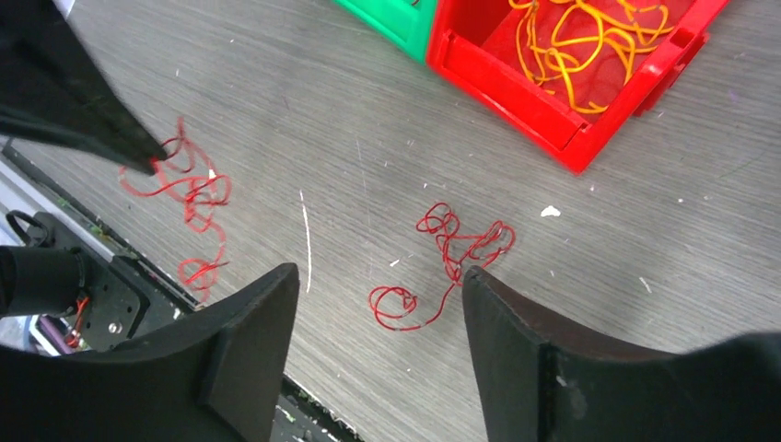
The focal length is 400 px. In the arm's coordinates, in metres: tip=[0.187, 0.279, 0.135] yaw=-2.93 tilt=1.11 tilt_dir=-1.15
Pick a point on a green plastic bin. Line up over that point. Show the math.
Green plastic bin: pixel (402, 20)
Where the gripper would land: (452, 286)
Gap right in the picture ≈ -0.014 m
Gap up in the picture ≈ 0.167 m
Picture right, in the arm's axes = (cos(yaw), sin(yaw)) = (cos(-2.93), sin(-2.93)) = (-0.978, -0.210)
Picture up, in the arm's axes = (-sin(yaw), cos(yaw)) = (0.210, -0.978)
Move = gap right · picture right + gap up · picture up = -0.014 · (-0.978, -0.210) + 0.167 · (0.210, -0.978) = (0.049, -0.160) m
Target = tip + move = (0.187, 0.279) + (0.049, -0.160) = (0.236, 0.119) m
Distance to move = √(0.049² + (-0.160)²) = 0.167 m
Already lined up (within 0.02 m)? 0.167 ≥ 0.02, so no
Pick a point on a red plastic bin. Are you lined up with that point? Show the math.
Red plastic bin: pixel (472, 52)
Where the gripper would land: (452, 286)
Gap right in the picture ≈ 0.029 m
Gap up in the picture ≈ 0.130 m
Picture right, in the arm's axes = (cos(yaw), sin(yaw)) = (cos(-2.93), sin(-2.93)) = (-0.978, -0.210)
Picture up, in the arm's axes = (-sin(yaw), cos(yaw)) = (0.210, -0.978)
Move = gap right · picture right + gap up · picture up = 0.029 · (-0.978, -0.210) + 0.130 · (0.210, -0.978) = (-0.001, -0.133) m
Target = tip + move = (0.187, 0.279) + (-0.001, -0.133) = (0.186, 0.146) m
Distance to move = √((-0.001)² + (-0.133)²) = 0.133 m
Lined up (within 0.02 m)? 0.133 ≥ 0.02, so no
